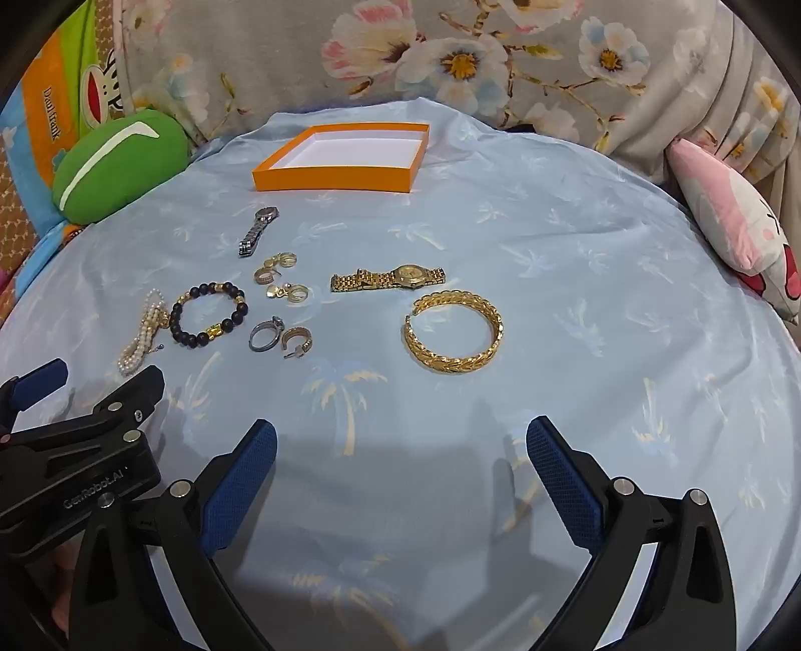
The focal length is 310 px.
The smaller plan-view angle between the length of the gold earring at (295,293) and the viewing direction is 90 deg.
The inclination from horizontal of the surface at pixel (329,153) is 7 deg.
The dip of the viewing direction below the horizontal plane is 46 deg.
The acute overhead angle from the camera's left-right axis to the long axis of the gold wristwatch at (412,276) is 3 deg.
